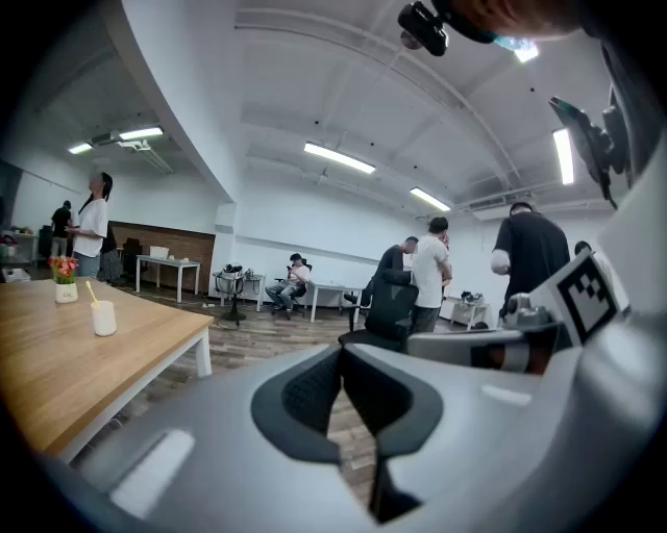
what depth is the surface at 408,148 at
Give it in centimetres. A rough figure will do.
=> It's about 235 centimetres away.
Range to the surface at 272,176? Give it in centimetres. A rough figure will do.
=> 312 centimetres or so.
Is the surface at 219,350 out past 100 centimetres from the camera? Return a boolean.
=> true
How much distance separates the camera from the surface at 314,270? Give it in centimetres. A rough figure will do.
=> Roughly 365 centimetres from the viewpoint.
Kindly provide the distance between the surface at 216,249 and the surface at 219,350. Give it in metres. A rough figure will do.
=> About 2.29 metres apart.
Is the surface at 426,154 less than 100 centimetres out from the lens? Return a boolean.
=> false
